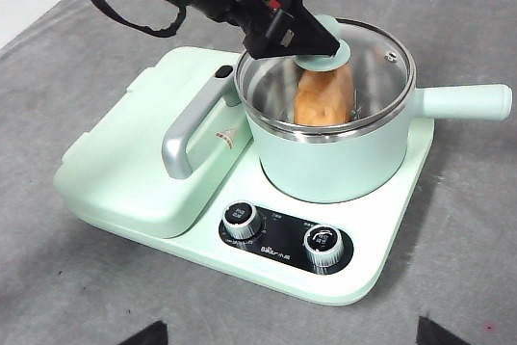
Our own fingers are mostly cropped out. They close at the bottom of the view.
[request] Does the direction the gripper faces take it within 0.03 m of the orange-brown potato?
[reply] Nope.
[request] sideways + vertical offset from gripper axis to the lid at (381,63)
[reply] Right: 0.082 m, up: 0.070 m.
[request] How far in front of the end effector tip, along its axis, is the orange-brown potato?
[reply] Approximately 0.296 m.
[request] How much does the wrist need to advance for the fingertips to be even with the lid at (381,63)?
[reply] Approximately 0.324 m.
